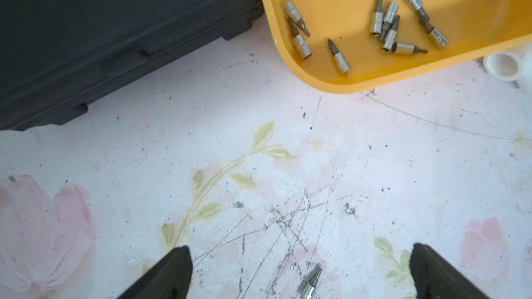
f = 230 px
gripper-frame offset to the black case located at (97, 15)?
Left by 13.2 cm, then up by 8.0 cm, then forward by 10.4 cm
With respect to the gripper, is the storage box located at (386, 78) located on the left or on the right?
Right
How far in front of the tool tip does the storage box located at (386, 78) sit along the tool axis, ignoring sideways offset?
9.9 cm
how far is the storage box located at (386, 78) off the gripper line vertically in the hand cam
Up by 4.3 cm
